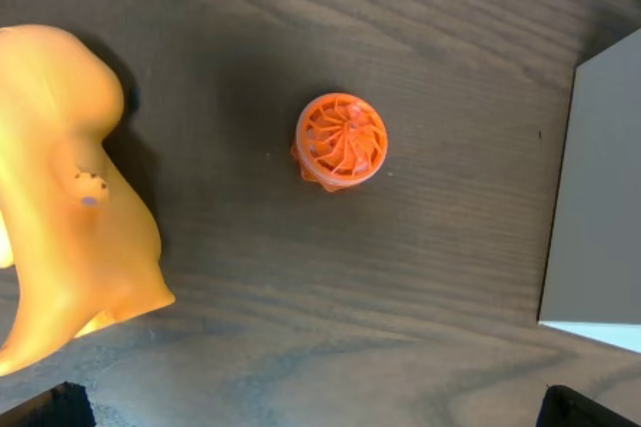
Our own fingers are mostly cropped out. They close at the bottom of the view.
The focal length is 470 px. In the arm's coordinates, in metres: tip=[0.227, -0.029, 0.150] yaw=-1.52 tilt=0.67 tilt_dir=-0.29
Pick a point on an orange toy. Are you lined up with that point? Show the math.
Orange toy: pixel (31, 102)
Spot straight below the gripper: (226, 354)
Error right in the picture ≈ -0.088 m
Error up in the picture ≈ 0.103 m
Picture right, in the arm's axes = (cos(yaw), sin(yaw)) = (cos(-1.52), sin(-1.52)) = (0.051, -0.999)
Picture up, in the arm's axes = (-sin(yaw), cos(yaw)) = (0.999, 0.051)
Move = error right × picture right + error up × picture up = -0.088 × (0.051, -0.999) + 0.103 × (0.999, 0.051) = (0.098, 0.093) m
New position = tip + move = (0.227, -0.029) + (0.098, 0.093) = (0.325, 0.064) m
Distance to move = √(0.098² + 0.093²) = 0.135 m
Lined up (within 0.02 m)? 0.135 ≥ 0.02, so no
